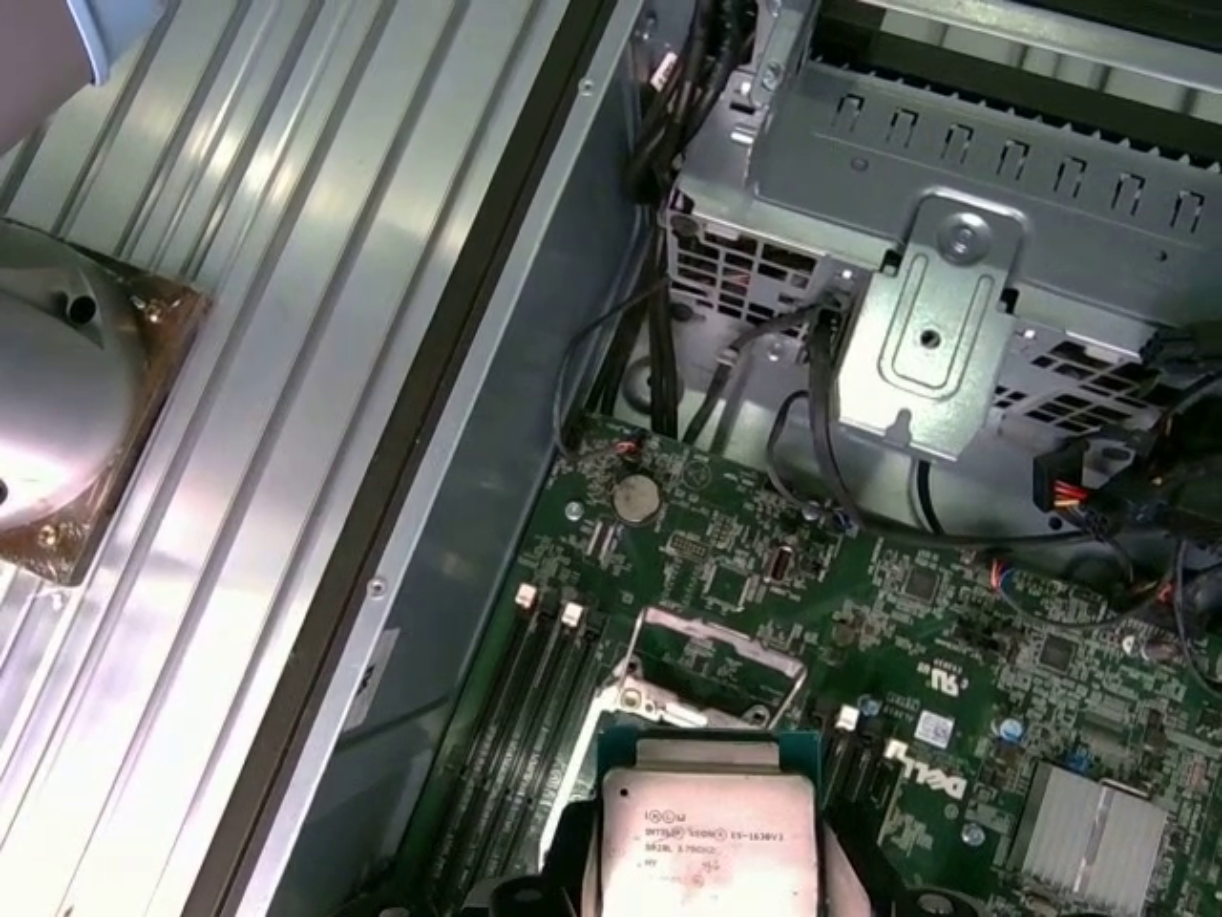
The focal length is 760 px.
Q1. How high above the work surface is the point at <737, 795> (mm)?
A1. 126 mm

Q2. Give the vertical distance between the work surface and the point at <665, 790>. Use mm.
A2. 127 mm

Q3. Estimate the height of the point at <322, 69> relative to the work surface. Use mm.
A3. 0 mm

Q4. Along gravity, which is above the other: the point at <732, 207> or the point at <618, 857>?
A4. the point at <618, 857>

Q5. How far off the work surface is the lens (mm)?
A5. 279 mm

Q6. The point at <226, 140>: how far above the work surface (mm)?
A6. 0 mm

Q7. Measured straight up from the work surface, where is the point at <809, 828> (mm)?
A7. 127 mm

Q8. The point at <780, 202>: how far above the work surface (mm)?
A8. 42 mm

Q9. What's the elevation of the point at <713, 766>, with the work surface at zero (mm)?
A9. 121 mm

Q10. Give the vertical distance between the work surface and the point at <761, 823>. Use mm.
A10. 127 mm

